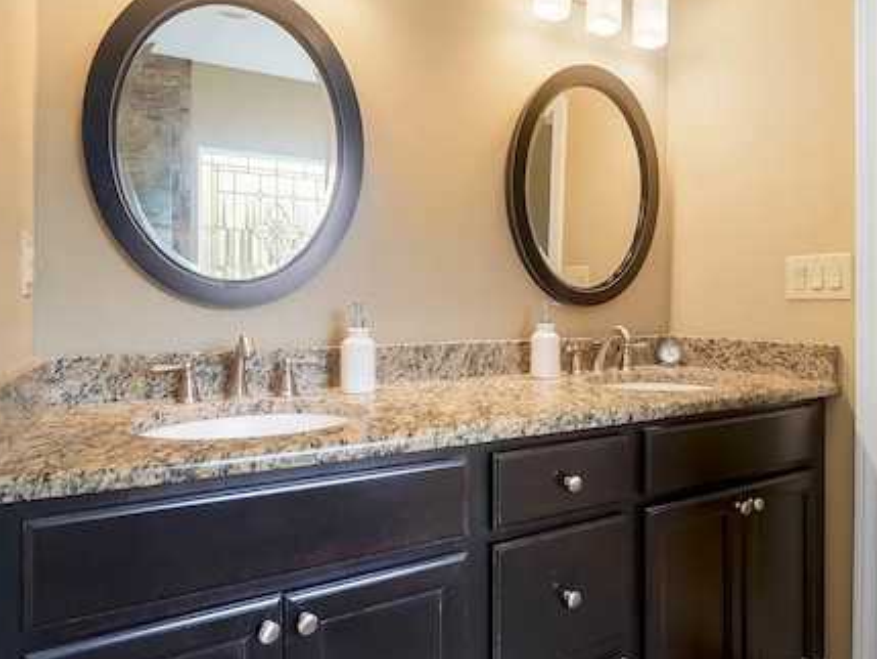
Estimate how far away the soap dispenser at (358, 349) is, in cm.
143.6
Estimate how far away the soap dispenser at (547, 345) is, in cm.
173.2
